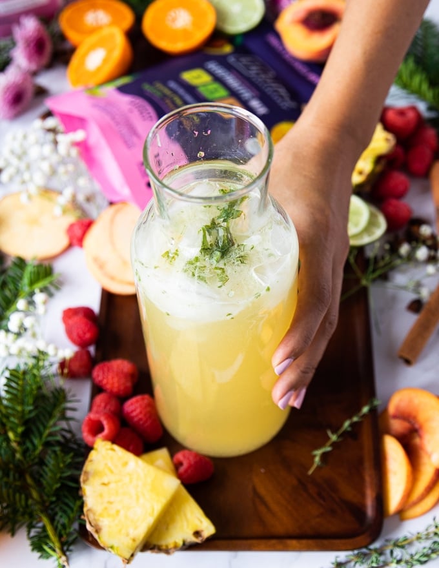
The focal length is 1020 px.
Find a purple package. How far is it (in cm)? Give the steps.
Position in the image: (164, 94)
Opposite edges: (67, 131), (313, 73)
Size in the image = sqrt((313 - 67)**2 + (131 - 73)**2) = 253 px
Real size ~ 19.4 cm
Distance from the camera = focal length * real size / size in the image = 1020 * 19.4 / 253 = 78.2 cm
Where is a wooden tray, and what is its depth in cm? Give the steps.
Position in the image: (285, 463)
Opposite edges: (104, 293), (380, 530)
Size in the image = sqrt((380 - 104)**2 + (530 - 293)**2) = 364 px
Real size ~ 22.5 cm
Distance from the camera = focal length * real size / size in the image = 1020 * 22.5 / 364 = 63.0 cm
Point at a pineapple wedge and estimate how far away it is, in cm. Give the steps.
Position in the image: (123, 497)
Opposite edges: (114, 445), (131, 559)
Size in the image = sqrt((131 - 114)**2 + (559 - 445)**2) = 115 px
Real size ~ 6.7 cm
Distance from the camera = focal length * real size / size in the image = 1020 * 6.7 / 115 = 59.4 cm
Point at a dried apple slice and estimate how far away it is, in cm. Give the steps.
Position in the image: (112, 248)
Opposite edges: (110, 291), (114, 203)
Size in the image = sqrt((114 - 110)**2 + (291 - 203)**2) = 88 px
Real size ~ 6.2 cm
Distance from the camera = focal length * real size / size in the image = 1020 * 6.2 / 88 = 71.9 cm
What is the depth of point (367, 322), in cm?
68.1
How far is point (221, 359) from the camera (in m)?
0.561
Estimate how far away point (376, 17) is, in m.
0.620
